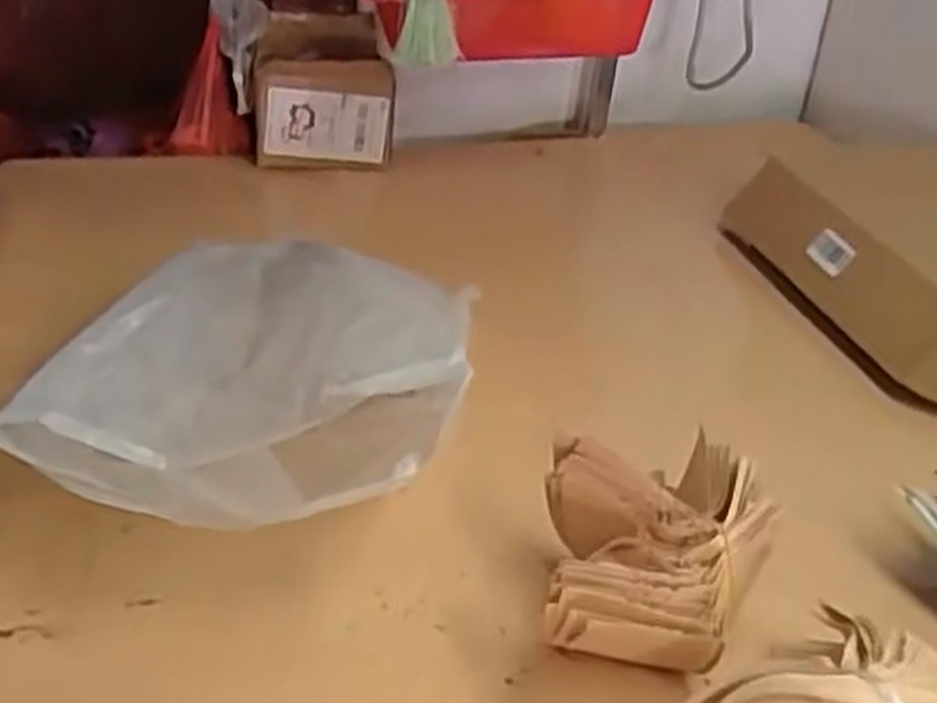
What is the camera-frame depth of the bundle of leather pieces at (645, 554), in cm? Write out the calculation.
Opposite edges: (699, 432), (699, 674)
Real size across the view ≈ 14.1 cm
Apparent size = 674 − 432 = 242 px
Focal length ≈ 1050 px
Depth = focal length × real size / apparent size = 1050 × 14.1 / 242 = 61.2 cm
